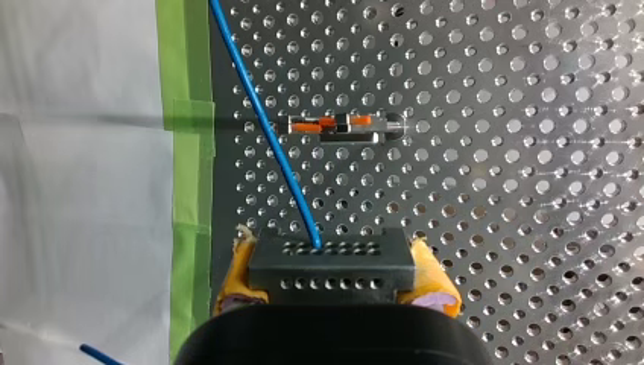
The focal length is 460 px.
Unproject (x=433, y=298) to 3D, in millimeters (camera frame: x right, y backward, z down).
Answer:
(27, -112, 25)

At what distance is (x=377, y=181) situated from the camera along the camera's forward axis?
344mm

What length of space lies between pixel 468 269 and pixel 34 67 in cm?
44.6

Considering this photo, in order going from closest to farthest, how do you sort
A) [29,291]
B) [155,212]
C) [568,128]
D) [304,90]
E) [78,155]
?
1. [568,128]
2. [304,90]
3. [155,212]
4. [78,155]
5. [29,291]

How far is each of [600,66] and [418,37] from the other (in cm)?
11.6

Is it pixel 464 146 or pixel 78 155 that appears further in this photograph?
pixel 78 155

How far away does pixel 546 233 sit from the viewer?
1.019 feet

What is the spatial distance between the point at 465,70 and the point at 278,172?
160mm

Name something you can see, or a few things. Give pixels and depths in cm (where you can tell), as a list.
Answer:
- black connector [334, 254]: 11.8 cm
- blue cable [266, 120]

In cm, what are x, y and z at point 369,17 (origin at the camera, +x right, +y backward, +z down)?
(3.3, -32.9, -12.8)

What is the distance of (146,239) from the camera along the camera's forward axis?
1.419 feet

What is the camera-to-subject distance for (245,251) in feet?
0.41

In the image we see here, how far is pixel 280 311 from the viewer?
0.08 m

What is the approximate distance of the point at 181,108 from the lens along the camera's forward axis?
39.4cm

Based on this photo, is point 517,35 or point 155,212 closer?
point 517,35

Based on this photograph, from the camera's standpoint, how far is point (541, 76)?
29.8cm

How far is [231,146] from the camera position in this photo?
0.38 meters

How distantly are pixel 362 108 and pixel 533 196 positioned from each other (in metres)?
0.13
